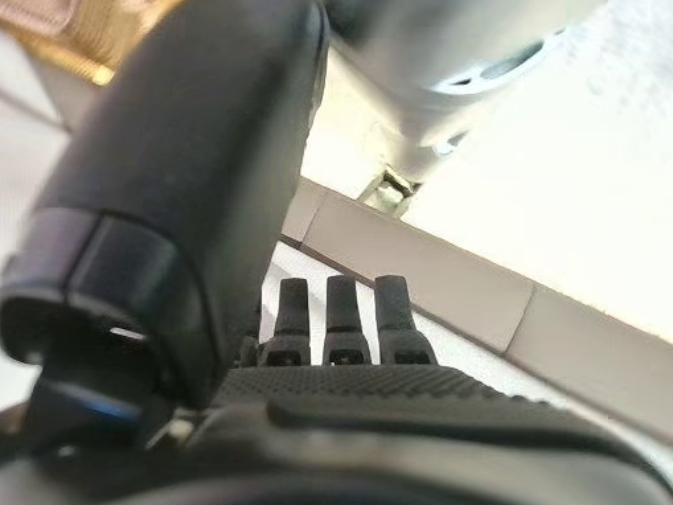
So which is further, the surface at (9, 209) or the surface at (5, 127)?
the surface at (5, 127)

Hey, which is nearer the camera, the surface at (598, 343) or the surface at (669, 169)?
the surface at (598, 343)

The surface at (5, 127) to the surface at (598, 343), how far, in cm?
approx. 65.6 centimetres

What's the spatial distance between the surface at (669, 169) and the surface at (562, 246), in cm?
approx. 16.2 centimetres

